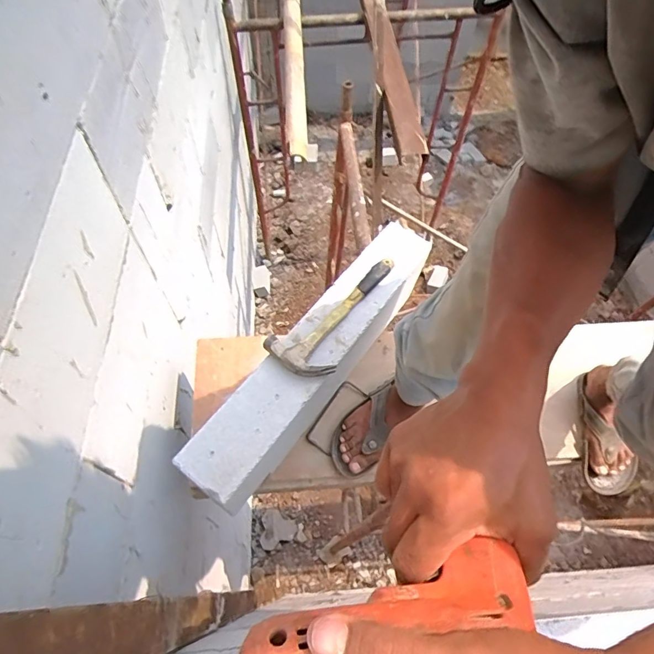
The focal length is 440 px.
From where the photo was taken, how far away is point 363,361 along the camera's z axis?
0.930 metres

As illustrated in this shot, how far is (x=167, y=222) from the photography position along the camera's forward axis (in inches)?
38.43

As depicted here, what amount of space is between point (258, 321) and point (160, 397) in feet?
6.269

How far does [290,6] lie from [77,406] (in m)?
1.727

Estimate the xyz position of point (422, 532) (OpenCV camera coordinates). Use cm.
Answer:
(5.1, 11.0, 23.5)

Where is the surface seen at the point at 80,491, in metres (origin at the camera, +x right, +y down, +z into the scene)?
(-0.310, 0.208, 0.552)

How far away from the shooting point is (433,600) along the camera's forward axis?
21.9cm

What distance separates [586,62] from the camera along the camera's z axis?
9.54 inches

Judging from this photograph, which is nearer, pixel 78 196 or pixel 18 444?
pixel 18 444

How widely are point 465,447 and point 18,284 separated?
447 mm

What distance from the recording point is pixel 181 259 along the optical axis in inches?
42.48

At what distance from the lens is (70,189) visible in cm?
54.8

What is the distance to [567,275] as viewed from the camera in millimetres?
314

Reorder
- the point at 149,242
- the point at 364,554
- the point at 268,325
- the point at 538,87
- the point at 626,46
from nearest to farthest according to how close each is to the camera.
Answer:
the point at 626,46 → the point at 538,87 → the point at 149,242 → the point at 364,554 → the point at 268,325

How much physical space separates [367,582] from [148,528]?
68.52 inches

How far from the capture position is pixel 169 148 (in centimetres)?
97.7

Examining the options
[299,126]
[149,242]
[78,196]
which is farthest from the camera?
[299,126]

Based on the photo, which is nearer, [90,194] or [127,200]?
[90,194]

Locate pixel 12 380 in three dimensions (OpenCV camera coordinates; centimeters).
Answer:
(-30.8, 5.2, 42.9)

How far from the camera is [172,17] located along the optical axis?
1008 millimetres

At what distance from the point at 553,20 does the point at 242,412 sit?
56.4 centimetres

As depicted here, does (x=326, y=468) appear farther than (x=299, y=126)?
No

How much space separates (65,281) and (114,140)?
0.269 metres
